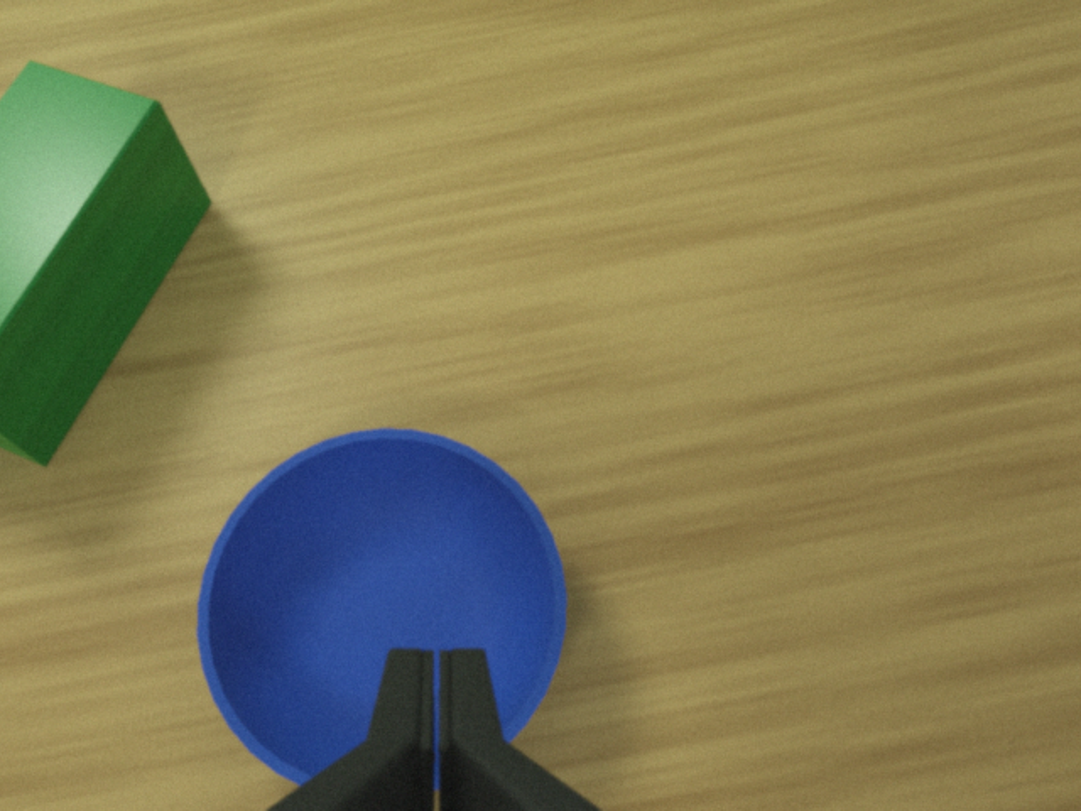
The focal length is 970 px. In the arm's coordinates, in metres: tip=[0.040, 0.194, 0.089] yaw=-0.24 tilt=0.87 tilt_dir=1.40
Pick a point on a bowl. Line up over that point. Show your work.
Bowl: pixel (370, 587)
Going straight down, the gripper lands at: (474, 750)
Gap right in the picture ≈ -0.031 m
Gap up in the picture ≈ 0.046 m
Picture right, in the arm's axes = (cos(yaw), sin(yaw)) = (cos(-0.24), sin(-0.24)) = (0.971, -0.238)
Picture up, in the arm's axes = (-sin(yaw), cos(yaw)) = (0.238, 0.971)
Move = gap right · picture right + gap up · picture up = -0.031 · (0.971, -0.238) + 0.046 · (0.238, 0.971) = (-0.019, 0.052) m
New position = tip + move = (0.040, 0.194) + (-0.019, 0.052) = (0.021, 0.246) m
Length of the move = √((-0.019)² + 0.052²) = 0.055 m
Lined up before the move (within 0.02 m)? 0.055 ≥ 0.02, so no
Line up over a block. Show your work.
Block: pixel (27, 262)
Going straight down, the gripper lands at: (474, 750)
Gap right in the picture ≈ -0.123 m
Gap up in the picture ≈ 0.129 m
Picture right, in the arm's axes = (cos(yaw), sin(yaw)) = (cos(-0.24), sin(-0.24)) = (0.971, -0.238)
Picture up, in the arm's axes = (-sin(yaw), cos(yaw)) = (0.238, 0.971)
Move = gap right · picture right + gap up · picture up = -0.123 · (0.971, -0.238) + 0.129 · (0.238, 0.971) = (-0.089, 0.155) m
New position = tip + move = (0.040, 0.194) + (-0.089, 0.155) = (-0.049, 0.349) m
Length of the move = √((-0.089)² + 0.155²) = 0.179 m
Lined up before the move (within 0.02 m)? 0.179 ≥ 0.02, so no
